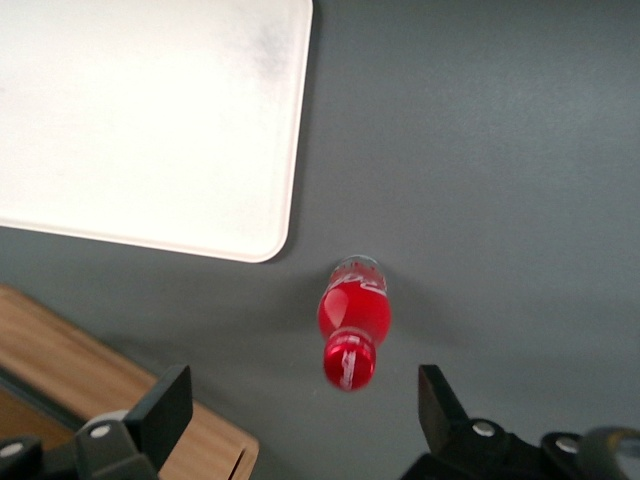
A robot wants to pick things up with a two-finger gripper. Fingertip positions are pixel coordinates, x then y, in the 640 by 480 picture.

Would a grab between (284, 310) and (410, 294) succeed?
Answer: No

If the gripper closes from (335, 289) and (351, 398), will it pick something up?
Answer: Yes

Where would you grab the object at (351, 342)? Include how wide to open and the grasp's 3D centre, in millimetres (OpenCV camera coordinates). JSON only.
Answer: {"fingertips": [[308, 341], [392, 346]], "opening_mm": 50, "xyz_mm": [15, 61, 227]}

